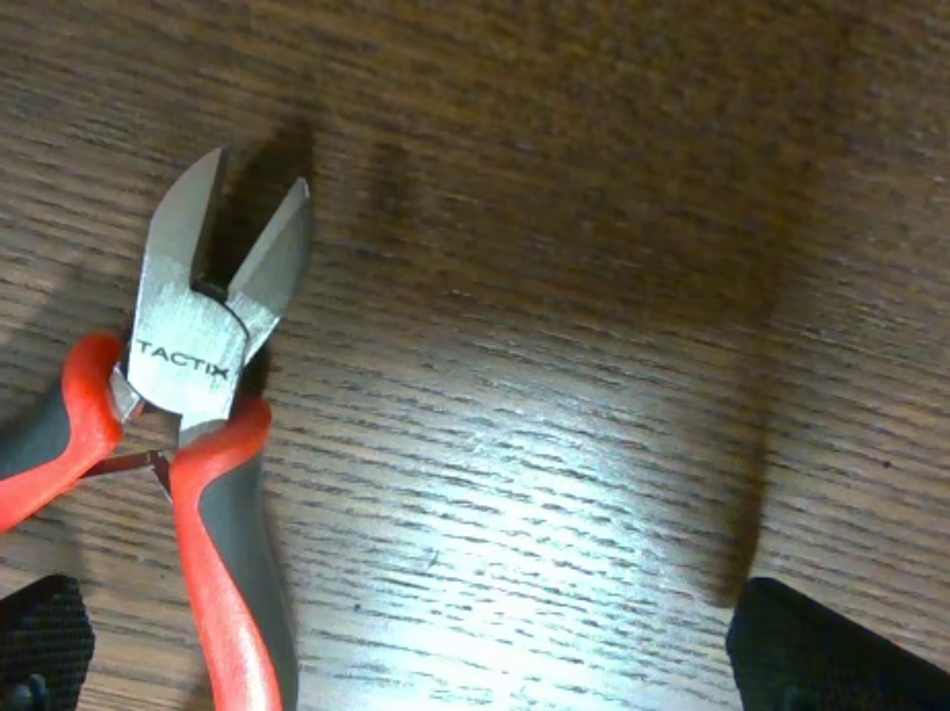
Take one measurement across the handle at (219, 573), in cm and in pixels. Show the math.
Physical size ≈ 1.2 cm
Edges: (186, 577), (274, 568)
Size in pixels = √((274 - 186)² + (577 - 568)²) = 88 px
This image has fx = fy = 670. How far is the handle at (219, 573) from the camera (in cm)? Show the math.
Depth = focal length · physical size / size in pixels = 670 · 1.2 / 88 = 9.1 cm
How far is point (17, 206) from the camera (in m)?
0.077
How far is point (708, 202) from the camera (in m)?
0.076
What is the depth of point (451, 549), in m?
0.098
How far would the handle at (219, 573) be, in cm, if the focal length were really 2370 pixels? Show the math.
Depth = focal length · physical size / size in pixels = 2370 · 1.2 / 88 = 32.3 cm
